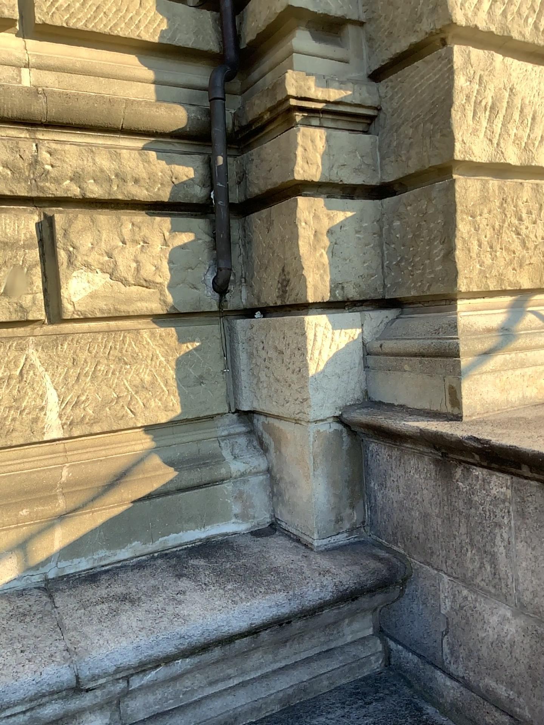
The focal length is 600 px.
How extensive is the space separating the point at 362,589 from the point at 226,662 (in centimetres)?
61

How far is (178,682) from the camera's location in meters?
2.28

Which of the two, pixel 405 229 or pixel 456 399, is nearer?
pixel 456 399

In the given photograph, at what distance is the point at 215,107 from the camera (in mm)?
2889

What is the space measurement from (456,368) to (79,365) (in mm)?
1554

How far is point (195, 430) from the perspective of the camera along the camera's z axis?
2896 mm

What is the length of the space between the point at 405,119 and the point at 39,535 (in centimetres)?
228

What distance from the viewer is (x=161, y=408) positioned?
2.78 metres

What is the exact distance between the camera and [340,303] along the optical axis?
8.03 ft

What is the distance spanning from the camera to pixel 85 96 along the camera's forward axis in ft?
8.40

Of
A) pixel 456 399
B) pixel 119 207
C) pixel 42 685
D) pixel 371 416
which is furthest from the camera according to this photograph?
pixel 119 207

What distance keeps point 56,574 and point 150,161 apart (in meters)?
1.81

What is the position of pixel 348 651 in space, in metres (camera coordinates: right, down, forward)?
(0.34, 1.28, 2.60)

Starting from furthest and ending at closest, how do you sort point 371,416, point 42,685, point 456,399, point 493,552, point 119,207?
point 119,207 → point 371,416 → point 456,399 → point 493,552 → point 42,685

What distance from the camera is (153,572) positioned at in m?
2.44

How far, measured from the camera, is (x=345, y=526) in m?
2.69

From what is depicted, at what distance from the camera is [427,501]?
2381 millimetres

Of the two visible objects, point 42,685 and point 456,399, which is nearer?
point 42,685

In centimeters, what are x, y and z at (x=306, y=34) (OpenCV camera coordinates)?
(15, -141, 264)

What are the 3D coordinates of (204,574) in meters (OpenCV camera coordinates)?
(-0.27, 0.88, 2.40)

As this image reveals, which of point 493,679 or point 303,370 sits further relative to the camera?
point 303,370

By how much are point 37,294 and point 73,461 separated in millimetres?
727

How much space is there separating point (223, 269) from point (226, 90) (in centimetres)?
93
